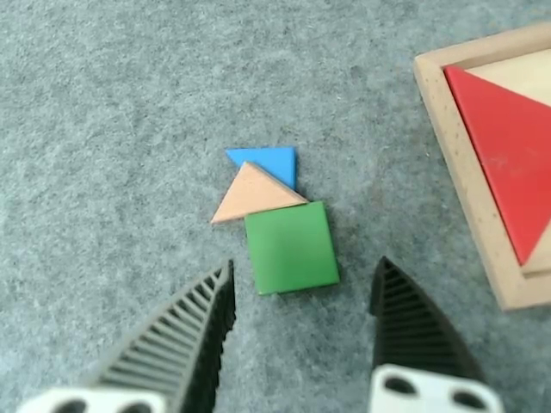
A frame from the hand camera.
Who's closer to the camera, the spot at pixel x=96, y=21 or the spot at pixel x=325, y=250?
spot at pixel x=325, y=250
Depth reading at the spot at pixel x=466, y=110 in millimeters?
159
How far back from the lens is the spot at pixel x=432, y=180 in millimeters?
157
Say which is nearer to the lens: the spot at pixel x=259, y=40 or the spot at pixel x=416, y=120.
spot at pixel x=416, y=120
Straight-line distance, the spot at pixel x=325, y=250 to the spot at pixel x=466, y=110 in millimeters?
82
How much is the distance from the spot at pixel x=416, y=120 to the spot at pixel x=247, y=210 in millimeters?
81
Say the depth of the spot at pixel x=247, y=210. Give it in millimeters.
156
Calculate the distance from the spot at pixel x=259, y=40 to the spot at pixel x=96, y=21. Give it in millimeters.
99
